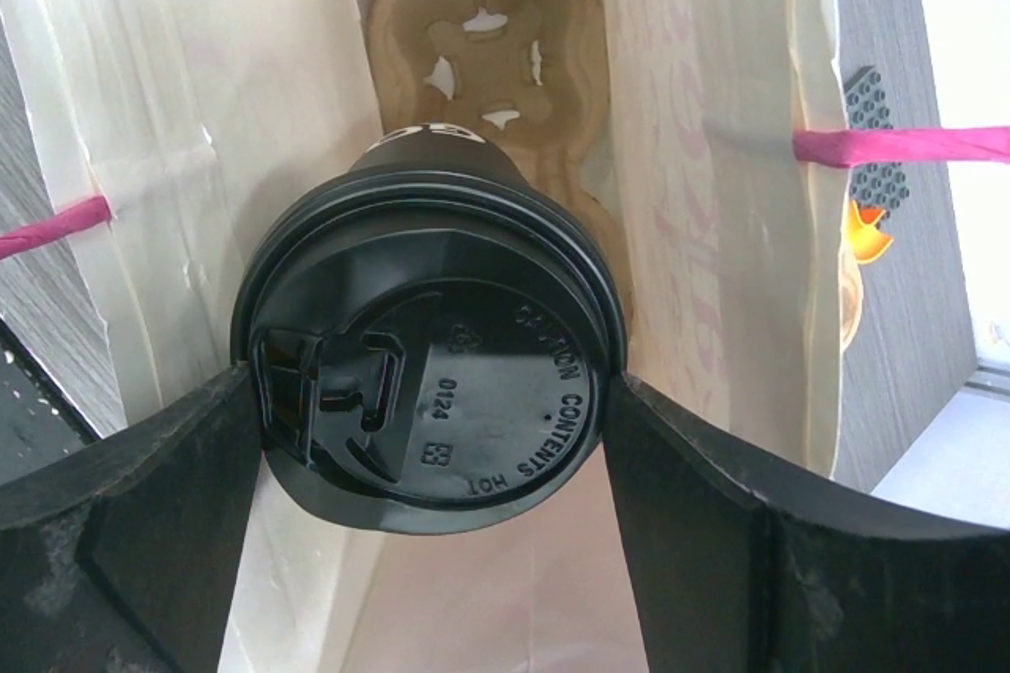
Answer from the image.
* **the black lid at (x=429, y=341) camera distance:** 13.4 cm
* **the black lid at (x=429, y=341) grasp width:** 8.0 cm
